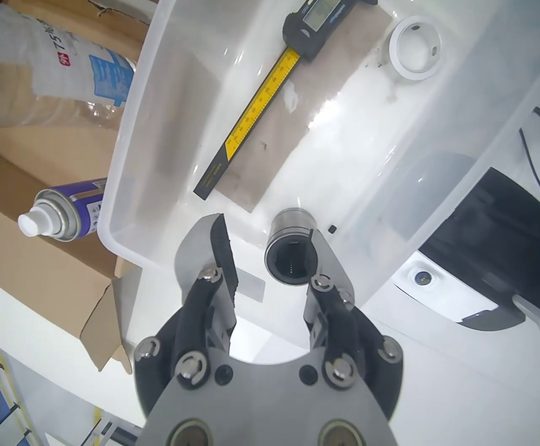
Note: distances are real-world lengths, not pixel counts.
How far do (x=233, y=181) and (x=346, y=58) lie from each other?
150 millimetres

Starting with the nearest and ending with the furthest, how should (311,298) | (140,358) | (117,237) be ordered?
(140,358) → (311,298) → (117,237)

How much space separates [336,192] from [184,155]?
0.16m

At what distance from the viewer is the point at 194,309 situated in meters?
0.08

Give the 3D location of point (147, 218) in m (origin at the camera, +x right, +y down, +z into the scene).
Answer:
(-0.110, -0.013, 0.186)

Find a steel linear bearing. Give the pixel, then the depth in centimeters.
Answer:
(291, 249), 16.2 centimeters

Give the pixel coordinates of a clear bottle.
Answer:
(63, 63)

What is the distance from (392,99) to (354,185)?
82 millimetres

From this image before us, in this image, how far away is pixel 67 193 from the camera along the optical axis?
15.3cm

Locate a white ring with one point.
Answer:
[415, 52]

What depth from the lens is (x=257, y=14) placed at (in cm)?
16.0

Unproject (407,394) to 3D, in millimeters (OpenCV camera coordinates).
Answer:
(831, 948, 1096)

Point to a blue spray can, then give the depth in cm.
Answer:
(55, 211), 14.3 cm

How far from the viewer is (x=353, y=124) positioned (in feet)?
0.60

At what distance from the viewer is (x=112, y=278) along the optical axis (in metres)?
0.20

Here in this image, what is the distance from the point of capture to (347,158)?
0.20 m

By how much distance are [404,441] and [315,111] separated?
7.250 ft

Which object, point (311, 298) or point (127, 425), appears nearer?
point (311, 298)

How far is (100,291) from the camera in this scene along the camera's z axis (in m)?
0.22

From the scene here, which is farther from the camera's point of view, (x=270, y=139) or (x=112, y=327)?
(x=112, y=327)

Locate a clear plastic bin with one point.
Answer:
(127, 139)

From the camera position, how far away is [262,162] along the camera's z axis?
20.6 cm

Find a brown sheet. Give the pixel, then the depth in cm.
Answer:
(295, 139), 19.5 cm
